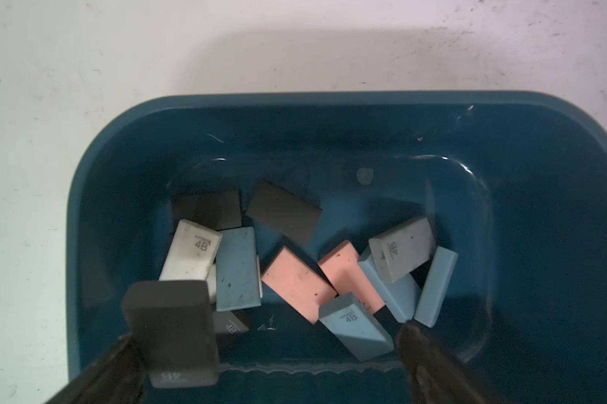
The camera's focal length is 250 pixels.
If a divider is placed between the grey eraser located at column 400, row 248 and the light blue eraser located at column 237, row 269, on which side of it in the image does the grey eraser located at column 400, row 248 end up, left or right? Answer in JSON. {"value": "right"}
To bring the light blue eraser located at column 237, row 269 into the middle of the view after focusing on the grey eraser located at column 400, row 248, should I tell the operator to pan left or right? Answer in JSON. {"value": "left"}
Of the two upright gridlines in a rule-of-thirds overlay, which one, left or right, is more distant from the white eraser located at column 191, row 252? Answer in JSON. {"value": "right"}
